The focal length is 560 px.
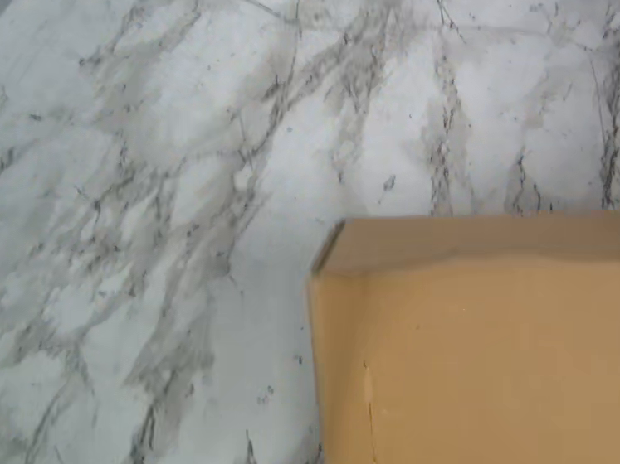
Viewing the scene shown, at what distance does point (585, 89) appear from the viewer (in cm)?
28.2

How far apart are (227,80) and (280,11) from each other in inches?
2.01

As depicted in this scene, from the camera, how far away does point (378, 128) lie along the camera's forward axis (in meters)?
0.31

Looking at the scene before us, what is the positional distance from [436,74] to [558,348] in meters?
0.16

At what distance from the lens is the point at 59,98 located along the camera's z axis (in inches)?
14.60

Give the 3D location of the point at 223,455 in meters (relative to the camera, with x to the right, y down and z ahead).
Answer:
(-0.037, 0.100, 0.289)

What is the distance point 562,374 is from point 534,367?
0.039 ft

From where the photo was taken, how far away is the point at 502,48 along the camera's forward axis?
30.2cm

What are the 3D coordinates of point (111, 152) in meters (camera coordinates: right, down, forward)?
(-0.105, -0.042, 0.351)

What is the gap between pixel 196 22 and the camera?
14.18 inches

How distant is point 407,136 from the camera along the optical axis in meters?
0.30

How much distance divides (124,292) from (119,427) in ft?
0.21

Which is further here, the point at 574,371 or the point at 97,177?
the point at 97,177

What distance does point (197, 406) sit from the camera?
0.981 feet

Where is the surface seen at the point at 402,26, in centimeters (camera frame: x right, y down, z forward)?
(5.6, -11.4, 32.3)

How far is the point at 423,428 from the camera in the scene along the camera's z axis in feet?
0.79

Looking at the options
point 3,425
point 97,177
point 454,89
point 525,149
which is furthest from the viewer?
point 97,177

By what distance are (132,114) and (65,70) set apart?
2.09 inches

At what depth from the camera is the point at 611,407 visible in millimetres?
215

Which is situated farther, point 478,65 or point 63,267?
point 63,267

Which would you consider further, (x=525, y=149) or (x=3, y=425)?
(x=3, y=425)

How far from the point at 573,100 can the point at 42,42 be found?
31.9cm

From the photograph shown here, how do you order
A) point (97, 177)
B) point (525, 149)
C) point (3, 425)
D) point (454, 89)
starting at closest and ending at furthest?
point (525, 149)
point (454, 89)
point (3, 425)
point (97, 177)
